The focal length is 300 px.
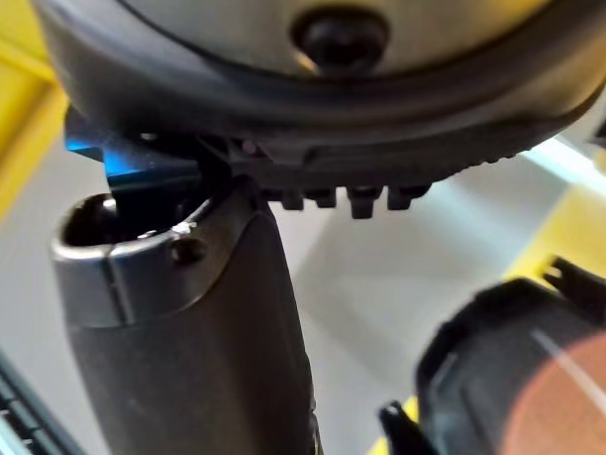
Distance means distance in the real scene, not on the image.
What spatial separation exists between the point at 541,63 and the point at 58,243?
0.088 m

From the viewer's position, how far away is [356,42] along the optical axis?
0.048m

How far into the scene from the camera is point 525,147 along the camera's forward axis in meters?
0.072

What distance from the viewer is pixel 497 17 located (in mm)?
46

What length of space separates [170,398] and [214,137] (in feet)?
0.167

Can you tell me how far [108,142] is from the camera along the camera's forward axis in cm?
6.5

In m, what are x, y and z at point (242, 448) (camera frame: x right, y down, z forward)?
(-0.013, 0.049, 0.067)

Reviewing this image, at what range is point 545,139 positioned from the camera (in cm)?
7.0

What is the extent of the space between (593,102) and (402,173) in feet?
0.140

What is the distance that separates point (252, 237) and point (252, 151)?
0.020 m

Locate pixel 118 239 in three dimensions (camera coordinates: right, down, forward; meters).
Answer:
(-0.039, 0.003, 0.066)

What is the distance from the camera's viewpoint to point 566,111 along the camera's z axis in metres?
0.062

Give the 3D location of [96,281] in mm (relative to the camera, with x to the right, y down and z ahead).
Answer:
(-30, 8, 44)

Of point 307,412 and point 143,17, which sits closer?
point 143,17

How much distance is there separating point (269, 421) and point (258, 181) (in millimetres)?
58

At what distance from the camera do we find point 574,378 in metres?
0.106

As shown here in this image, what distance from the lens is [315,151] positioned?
0.219 ft

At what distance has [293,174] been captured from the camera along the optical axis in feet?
0.263

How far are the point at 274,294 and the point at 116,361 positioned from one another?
0.108 feet

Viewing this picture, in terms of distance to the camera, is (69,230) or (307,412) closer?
(69,230)
